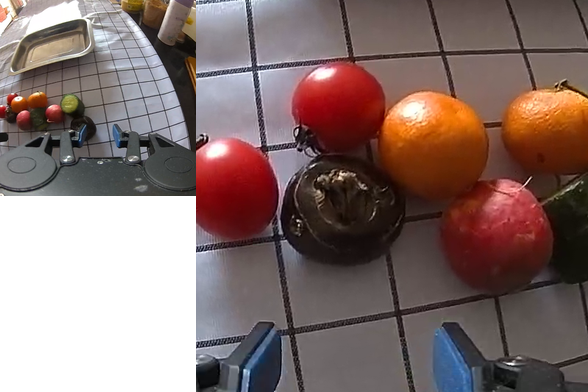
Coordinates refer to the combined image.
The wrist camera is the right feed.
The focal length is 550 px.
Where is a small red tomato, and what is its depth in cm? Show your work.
Position in the image: (228, 188)
Endpoints: (227, 240), (231, 138)
Span in the image = √((231 − 227)² + (240 − 138)²) = 102 px
Real span ≈ 3.6 cm
Distance from the camera = focal length × real span / span in the image = 550 × 3.6 / 102 = 19.4 cm
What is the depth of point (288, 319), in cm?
20.0
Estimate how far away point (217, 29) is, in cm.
22.0
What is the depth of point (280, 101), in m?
0.218
